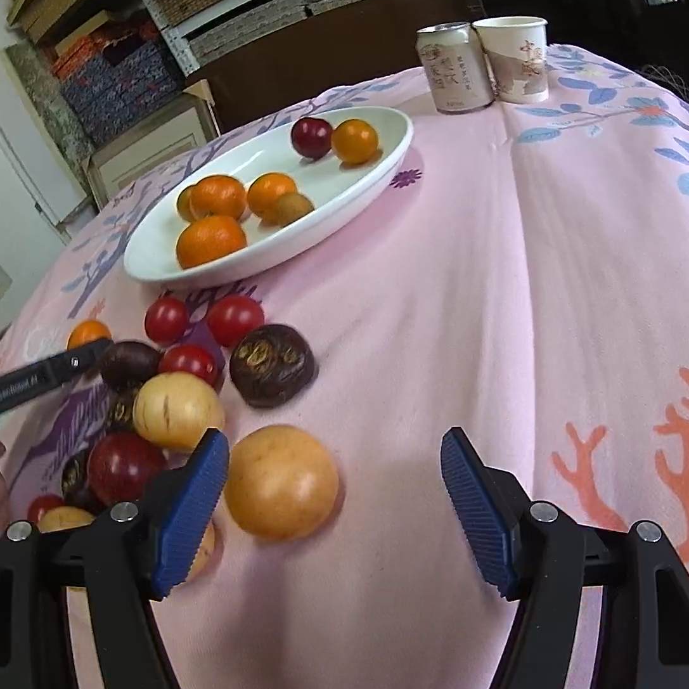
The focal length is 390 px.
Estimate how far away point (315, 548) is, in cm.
12.3
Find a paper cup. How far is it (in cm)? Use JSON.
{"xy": [511, 40], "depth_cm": 24.9}
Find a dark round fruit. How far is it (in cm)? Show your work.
Pixel: (272, 364)
Edge pixels: (236, 387), (305, 341)
Span in the image = √((305 - 236)² + (387 - 341)²) = 83 px
True span ≈ 3.7 cm
Depth = focal length × true span / span in the image = 390 × 3.7 / 83 = 17.4 cm
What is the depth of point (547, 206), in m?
0.189
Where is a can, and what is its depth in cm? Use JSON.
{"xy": [448, 49], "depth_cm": 28.1}
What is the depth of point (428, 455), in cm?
13.1
